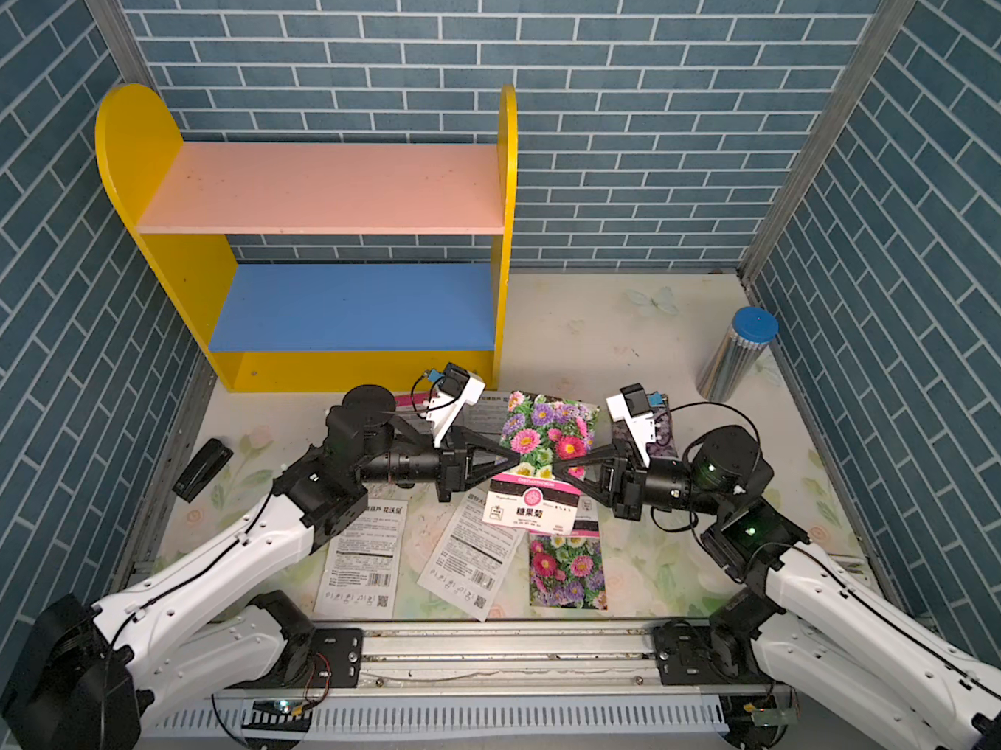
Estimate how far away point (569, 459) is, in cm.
66.8
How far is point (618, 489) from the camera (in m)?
0.64
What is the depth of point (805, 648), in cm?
60.1
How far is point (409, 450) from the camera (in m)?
0.62
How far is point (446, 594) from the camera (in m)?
0.81
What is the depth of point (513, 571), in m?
0.83
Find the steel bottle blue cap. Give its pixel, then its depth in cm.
(740, 346), 90.1 cm
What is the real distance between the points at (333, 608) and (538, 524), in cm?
35.1
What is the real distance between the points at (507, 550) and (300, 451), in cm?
39.4
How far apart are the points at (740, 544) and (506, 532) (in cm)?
37.6
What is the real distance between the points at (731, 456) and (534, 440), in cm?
21.7
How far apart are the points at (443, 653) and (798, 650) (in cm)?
44.7
